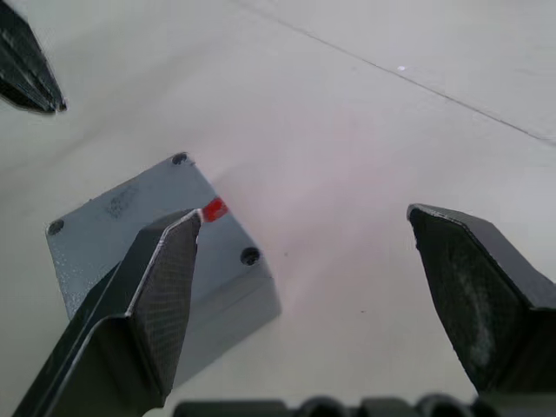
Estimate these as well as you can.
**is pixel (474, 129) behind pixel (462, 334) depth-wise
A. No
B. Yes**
B

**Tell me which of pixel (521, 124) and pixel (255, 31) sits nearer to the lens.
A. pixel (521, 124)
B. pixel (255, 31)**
A

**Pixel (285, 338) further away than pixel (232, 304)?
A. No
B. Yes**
B

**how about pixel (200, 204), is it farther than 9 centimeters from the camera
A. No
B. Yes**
B

